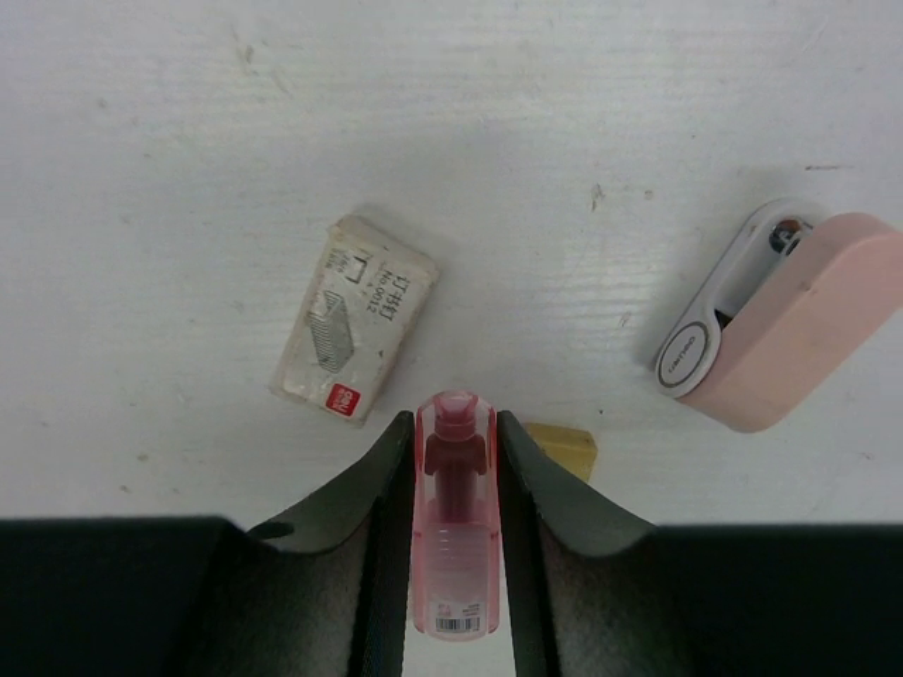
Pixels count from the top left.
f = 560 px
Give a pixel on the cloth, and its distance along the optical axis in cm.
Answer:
not in frame
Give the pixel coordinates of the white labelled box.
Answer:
<353, 339>
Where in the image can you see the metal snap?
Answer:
metal snap not visible
